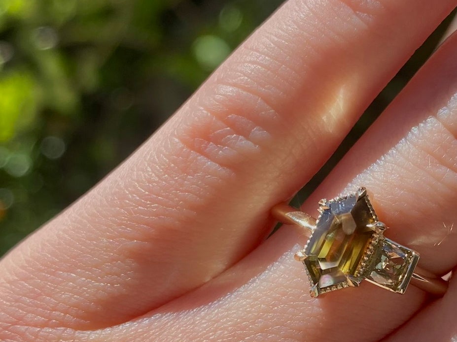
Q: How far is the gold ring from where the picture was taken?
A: I'd estimate 10.8 centimetres.
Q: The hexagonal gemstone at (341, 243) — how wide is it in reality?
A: 0.6 centimetres wide.
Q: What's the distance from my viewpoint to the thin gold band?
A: I'd estimate 11.2 centimetres.
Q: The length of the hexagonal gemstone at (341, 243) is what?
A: Somewhere around 1.1 centimetres.
